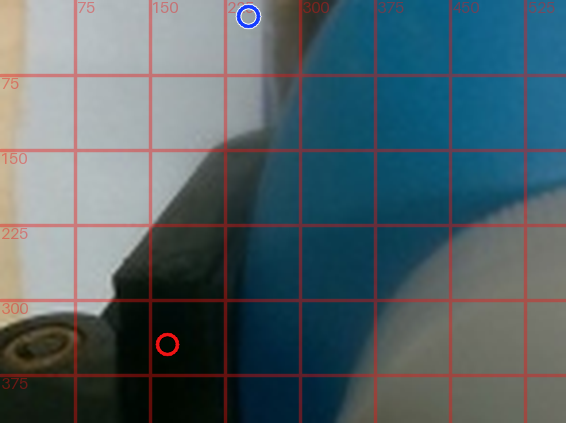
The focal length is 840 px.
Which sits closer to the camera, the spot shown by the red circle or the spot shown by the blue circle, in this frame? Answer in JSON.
{"answer": "spot shown by the red circle"}

